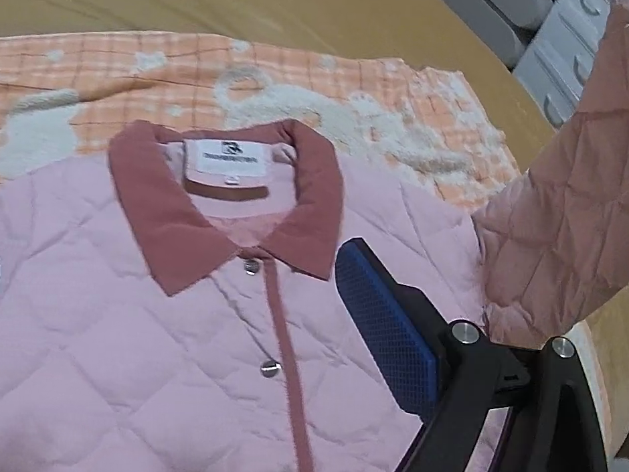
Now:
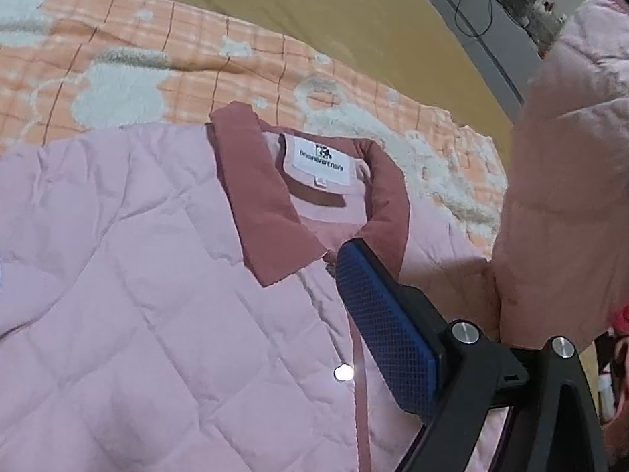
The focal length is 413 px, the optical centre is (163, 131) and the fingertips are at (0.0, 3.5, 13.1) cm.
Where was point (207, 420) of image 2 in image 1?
[122, 424]
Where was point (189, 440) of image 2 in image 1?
[106, 442]
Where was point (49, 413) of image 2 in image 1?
out of view
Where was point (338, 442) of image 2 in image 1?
[267, 438]
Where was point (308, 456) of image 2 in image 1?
[233, 453]
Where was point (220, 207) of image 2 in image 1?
[120, 228]
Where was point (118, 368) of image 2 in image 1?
[34, 385]
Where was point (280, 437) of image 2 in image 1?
[200, 436]
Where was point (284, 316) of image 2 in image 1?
[195, 321]
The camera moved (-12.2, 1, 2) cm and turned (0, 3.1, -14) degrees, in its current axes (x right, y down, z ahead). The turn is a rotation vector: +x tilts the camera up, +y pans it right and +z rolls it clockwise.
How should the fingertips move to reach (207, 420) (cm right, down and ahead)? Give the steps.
Same point in image 1: (122, 424)
Lens distortion: too large to triangulate
Depth ≈ 21.4 cm
Right of the camera ≈ 2.8 cm
Down from the camera ≈ 18.3 cm
Offset = (right, down, depth) − fingertips = (2.8, 18.3, 21.4) − (0.0, 3.5, 13.1) = (2.8, 14.8, 8.3) cm
If I closed now, would that point be between the fingertips? no
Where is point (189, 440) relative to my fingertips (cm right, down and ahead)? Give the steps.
Same point in image 1: (106, 442)
Lens distortion: too large to triangulate
Depth ≈ 20.0 cm
Right of the camera ≈ 1.6 cm
Down from the camera ≈ 18.9 cm
Offset = (right, down, depth) − fingertips = (1.6, 18.9, 20.0) − (0.0, 3.5, 13.1) = (1.6, 15.4, 6.9) cm
If I closed now, would that point be between the fingertips? no
